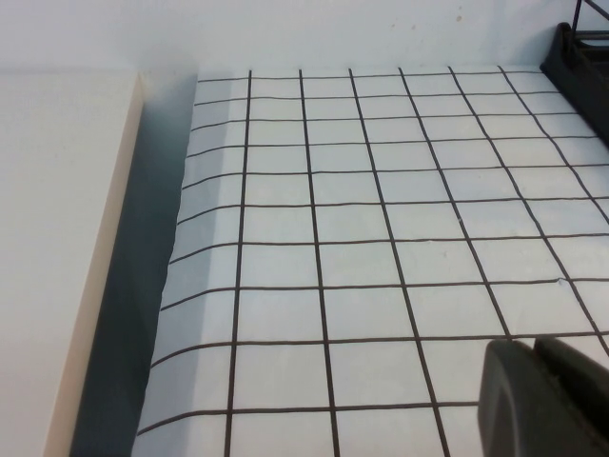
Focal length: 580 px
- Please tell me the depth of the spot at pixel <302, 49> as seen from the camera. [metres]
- 0.580 metres
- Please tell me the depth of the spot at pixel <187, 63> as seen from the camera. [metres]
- 0.582 metres
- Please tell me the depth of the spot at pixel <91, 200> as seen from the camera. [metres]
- 0.411 metres
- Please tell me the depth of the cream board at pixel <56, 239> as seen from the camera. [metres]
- 0.379 metres
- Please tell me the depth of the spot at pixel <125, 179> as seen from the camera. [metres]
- 0.464 metres
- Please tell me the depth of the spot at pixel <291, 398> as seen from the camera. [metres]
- 0.291 metres
